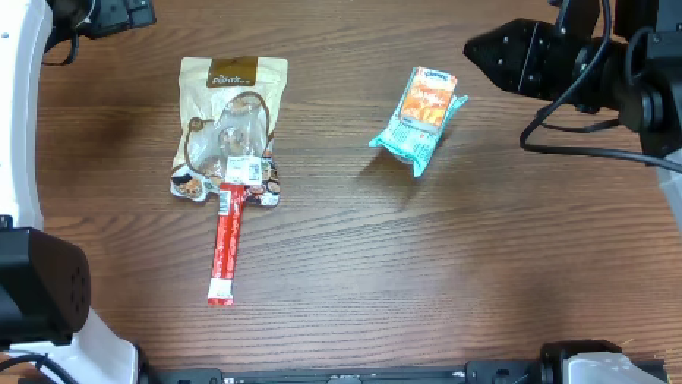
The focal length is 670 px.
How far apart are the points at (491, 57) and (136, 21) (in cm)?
36.5
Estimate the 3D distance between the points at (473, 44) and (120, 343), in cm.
46.0
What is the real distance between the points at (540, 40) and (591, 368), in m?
0.317
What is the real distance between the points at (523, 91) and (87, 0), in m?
0.408
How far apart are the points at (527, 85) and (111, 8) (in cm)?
40.5
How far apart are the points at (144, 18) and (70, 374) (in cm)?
34.3
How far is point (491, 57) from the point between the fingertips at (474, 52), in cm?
1.7
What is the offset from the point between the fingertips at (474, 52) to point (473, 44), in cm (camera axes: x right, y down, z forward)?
-0.5, -0.6, -1.6
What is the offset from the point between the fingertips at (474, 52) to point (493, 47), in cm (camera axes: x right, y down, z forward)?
1.8, -0.4, -0.5
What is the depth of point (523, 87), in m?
0.588
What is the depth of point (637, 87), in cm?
47.7
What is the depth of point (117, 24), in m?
0.666
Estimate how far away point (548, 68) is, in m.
0.590
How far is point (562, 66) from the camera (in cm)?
57.9
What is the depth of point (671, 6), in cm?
49.0
